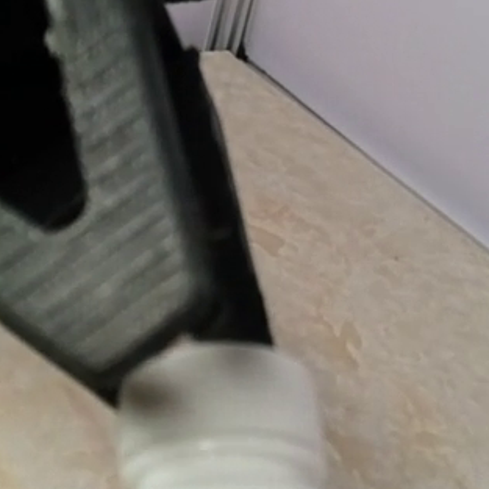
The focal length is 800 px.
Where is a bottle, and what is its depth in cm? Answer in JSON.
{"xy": [221, 438], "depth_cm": 8.4}
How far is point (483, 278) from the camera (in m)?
0.647
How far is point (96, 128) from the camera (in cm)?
8.1
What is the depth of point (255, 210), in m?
0.664
